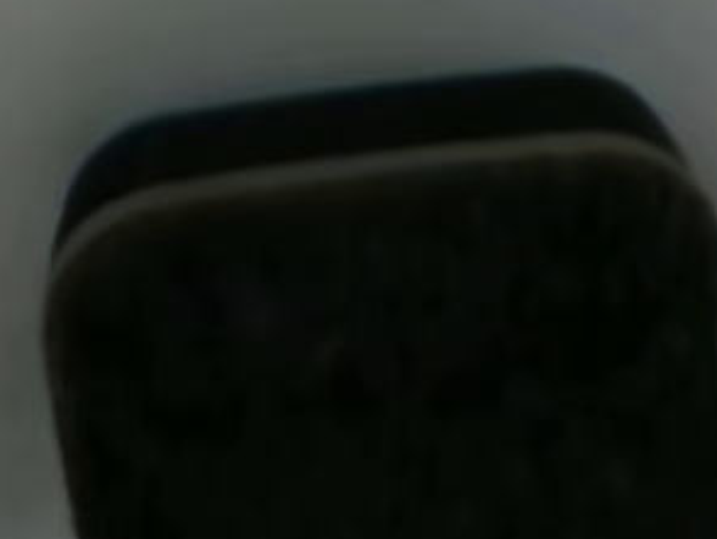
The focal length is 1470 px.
Question: What is the distance between the eraser at (401, 432) and the surface at (201, 132), measured point to point?
Answer: roughly 1.1 inches

Question: Let me know whether the eraser at (401, 432) is farther from the camera than 8 inches.
Answer: no

Question: I'd like the distance from the camera to the surface at (420, 532).
Answer: roughly 4.5 inches

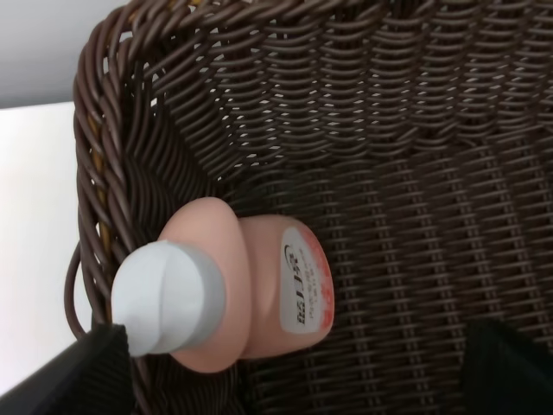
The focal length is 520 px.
Question: What is the distance between the surface at (340, 23) and the pink bottle at (259, 298), measured point to point?
Answer: roughly 4.0 inches

Question: Let me know whether the pink bottle at (259, 298) is farther from the camera than 9.5 inches.
Answer: no

Question: I'd like the distance from the camera to the surface at (340, 23).
Answer: roughly 7.5 inches

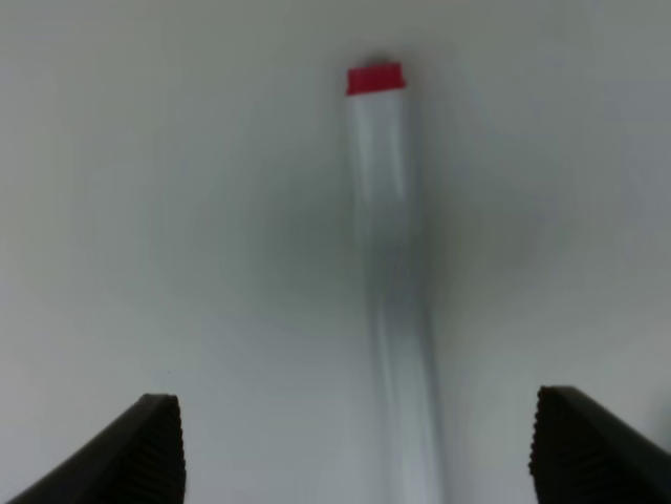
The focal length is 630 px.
Question: What is the distance between the white marker at (390, 293) and the surface at (208, 448), measured point to point?
Answer: roughly 2.8 inches

Question: Let me know whether the white marker at (390, 293) is farther from the camera than 15 inches.
Answer: no

Question: I'd like the distance from the camera to the surface at (308, 140).
Answer: roughly 6.1 inches

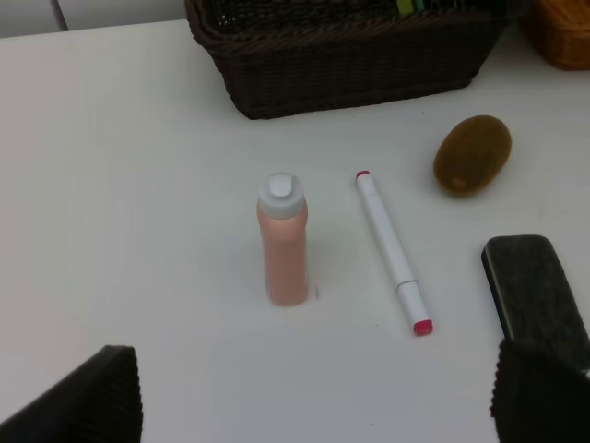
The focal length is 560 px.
Question: What is the distance between the white table at (137, 185) and the kiwi at (473, 154), measured point to point?
Answer: roughly 11.5 inches

Question: Let me know whether the pink bottle at (284, 243) is farther from the camera than 6 inches.
Answer: yes

Question: I'd like the distance from the camera to the white marker at (393, 248).
Answer: roughly 17.5 inches

